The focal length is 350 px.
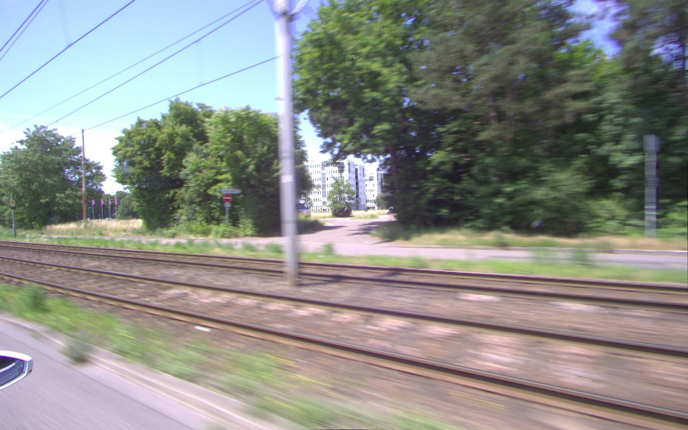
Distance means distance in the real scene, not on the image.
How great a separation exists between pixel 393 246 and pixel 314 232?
10758mm

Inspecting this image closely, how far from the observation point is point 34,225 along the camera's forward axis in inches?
1861

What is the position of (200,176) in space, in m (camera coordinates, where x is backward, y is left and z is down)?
(-25.50, 10.41, -3.16)

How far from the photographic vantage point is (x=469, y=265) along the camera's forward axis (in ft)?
30.9

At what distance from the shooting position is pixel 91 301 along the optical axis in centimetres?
668

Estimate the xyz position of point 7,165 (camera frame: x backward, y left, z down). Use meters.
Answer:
(-47.80, 45.81, -7.40)

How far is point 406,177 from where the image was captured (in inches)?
797

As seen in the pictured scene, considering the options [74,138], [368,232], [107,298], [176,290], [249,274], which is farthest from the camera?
[74,138]

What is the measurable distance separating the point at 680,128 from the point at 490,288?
13.3 metres

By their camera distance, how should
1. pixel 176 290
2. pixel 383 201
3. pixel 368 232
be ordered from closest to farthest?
1. pixel 176 290
2. pixel 368 232
3. pixel 383 201

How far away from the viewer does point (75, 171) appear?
1897 inches

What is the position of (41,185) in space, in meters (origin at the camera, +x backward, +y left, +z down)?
(-41.84, 36.03, -4.18)

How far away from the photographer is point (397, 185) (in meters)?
23.1

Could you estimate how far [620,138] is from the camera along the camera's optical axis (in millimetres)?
14511

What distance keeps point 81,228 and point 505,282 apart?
150 ft

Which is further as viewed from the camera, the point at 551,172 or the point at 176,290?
the point at 551,172

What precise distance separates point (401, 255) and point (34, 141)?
2063 inches

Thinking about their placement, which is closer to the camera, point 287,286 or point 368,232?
point 287,286

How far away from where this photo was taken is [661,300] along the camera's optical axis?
19.2 ft

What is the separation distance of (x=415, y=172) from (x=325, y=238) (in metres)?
6.83

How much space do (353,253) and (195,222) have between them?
18426 millimetres

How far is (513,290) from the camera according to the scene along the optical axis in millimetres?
6844

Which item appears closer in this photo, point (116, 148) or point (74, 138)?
point (116, 148)
